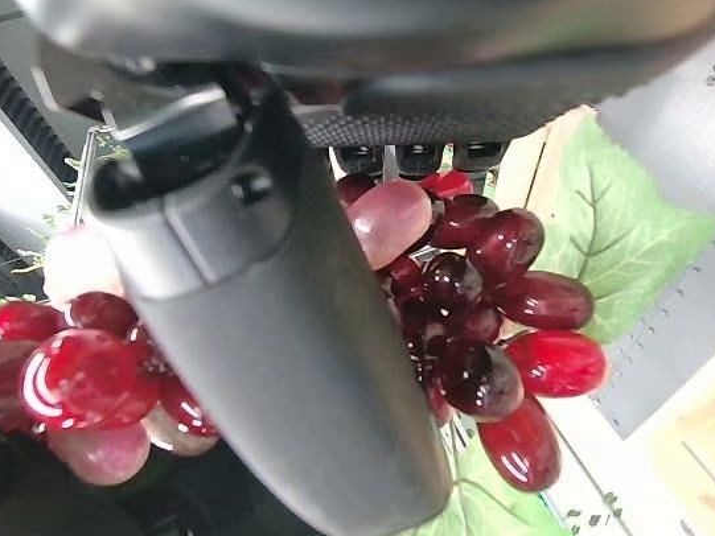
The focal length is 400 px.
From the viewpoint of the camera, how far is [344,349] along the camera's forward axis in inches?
2.40

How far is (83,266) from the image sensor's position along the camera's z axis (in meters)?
0.113

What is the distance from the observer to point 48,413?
8.6 cm

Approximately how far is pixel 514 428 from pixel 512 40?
0.092m

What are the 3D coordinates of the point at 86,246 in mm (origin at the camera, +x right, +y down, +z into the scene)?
(-76, -6, 114)

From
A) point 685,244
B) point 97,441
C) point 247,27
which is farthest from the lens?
point 685,244

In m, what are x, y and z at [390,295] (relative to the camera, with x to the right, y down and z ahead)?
(0.010, 0.008, 0.117)

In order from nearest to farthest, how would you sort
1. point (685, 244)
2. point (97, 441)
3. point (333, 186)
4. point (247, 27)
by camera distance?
point (247, 27), point (333, 186), point (97, 441), point (685, 244)

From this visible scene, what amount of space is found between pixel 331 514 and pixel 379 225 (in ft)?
0.221

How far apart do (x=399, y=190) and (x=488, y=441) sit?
0.072 m

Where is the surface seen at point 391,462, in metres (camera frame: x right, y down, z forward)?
(0.006, 0.034, 0.071)

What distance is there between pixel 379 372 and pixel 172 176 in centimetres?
4.3

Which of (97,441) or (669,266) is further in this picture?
(669,266)

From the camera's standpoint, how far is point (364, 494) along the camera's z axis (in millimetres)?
70

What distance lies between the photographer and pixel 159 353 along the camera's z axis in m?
0.106

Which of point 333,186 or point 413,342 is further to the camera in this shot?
point 413,342

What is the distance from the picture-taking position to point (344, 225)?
6.4 cm

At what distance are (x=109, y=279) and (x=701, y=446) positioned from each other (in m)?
0.669

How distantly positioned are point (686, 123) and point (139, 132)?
0.551 m

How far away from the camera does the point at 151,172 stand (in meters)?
0.052

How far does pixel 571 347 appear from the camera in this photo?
4.10 inches

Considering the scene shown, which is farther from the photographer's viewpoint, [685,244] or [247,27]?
[685,244]

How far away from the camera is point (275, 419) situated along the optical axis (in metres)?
0.060
